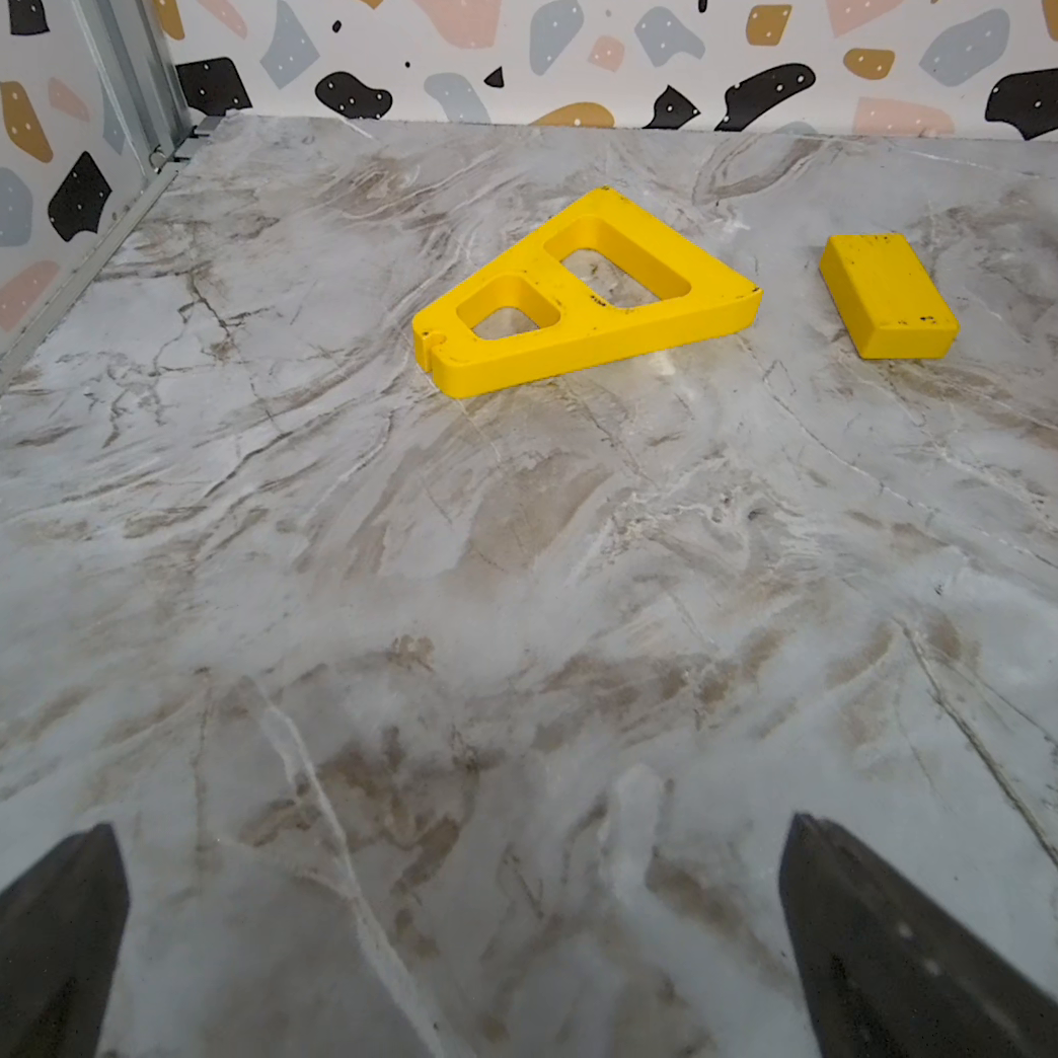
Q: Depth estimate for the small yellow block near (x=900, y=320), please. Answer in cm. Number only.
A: 25.1
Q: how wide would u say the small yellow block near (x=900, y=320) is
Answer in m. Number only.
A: 0.035
